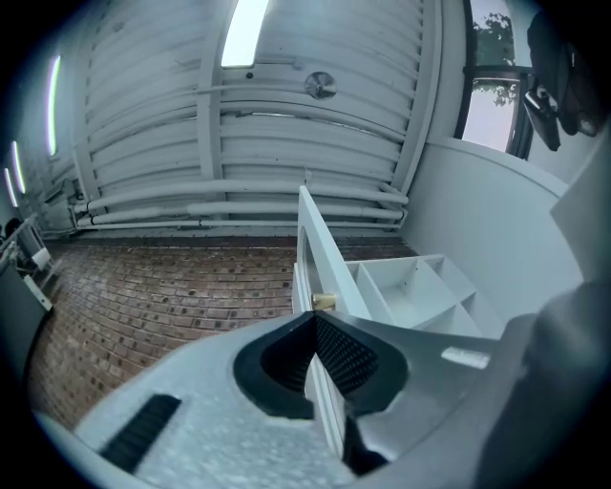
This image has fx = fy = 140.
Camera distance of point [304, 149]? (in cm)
About 114.5 cm

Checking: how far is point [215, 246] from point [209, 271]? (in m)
About 0.262 m

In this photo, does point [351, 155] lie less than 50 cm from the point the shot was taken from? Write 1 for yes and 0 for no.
0

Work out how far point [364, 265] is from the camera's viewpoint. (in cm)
About 62.4 cm

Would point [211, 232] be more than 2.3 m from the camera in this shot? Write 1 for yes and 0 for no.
0

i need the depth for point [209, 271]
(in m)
About 0.808 m

